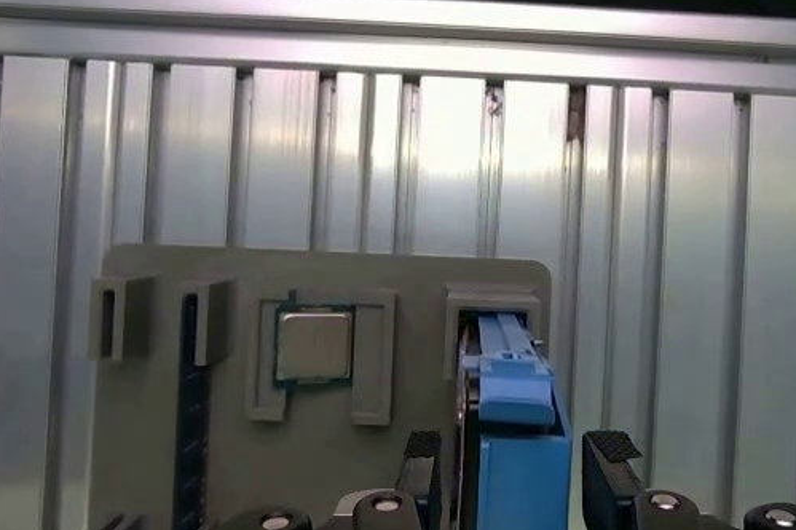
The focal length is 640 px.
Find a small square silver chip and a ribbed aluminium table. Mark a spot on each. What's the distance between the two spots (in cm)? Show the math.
Small square silver chip: at (315, 345), depth ≈ 28.3 cm
Ribbed aluminium table: at (766, 305), depth ≈ 30.5 cm
Gap across the image ≈ 21.3 cm
Depth gap = 30.5 - 28.3 = 2.2 cm
Straight-line distance = sqrt(gap across the image^2 + depth gap^2) = sqrt(21.3^2 + 2.2^2) = 21.4 cm
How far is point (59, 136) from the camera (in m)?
0.300
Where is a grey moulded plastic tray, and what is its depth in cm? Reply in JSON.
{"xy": [136, 449], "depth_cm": 29.0}
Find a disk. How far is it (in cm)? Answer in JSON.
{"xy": [522, 486], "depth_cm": 14.2}
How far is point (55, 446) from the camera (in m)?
0.299
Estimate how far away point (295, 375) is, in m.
0.281
